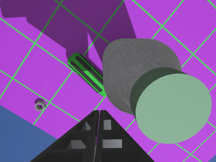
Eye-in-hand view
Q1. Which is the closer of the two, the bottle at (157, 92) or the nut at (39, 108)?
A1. Measured from the camera, the closer of the bottle at (157, 92) and the nut at (39, 108) is the bottle.

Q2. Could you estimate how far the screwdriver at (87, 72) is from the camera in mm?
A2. The screwdriver at (87, 72) lies at roughly 191 mm from the camera.

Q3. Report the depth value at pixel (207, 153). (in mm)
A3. Looking through the camera, pixel (207, 153) is about 257 mm away.

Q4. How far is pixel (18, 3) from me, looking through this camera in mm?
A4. The distance from the camera to pixel (18, 3) is 186 mm.

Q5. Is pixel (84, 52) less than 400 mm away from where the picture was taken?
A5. yes

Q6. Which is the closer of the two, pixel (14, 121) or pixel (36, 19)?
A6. Comparing how far pixel (14, 121) and pixel (36, 19) are from the camera, the nearer is pixel (36, 19).

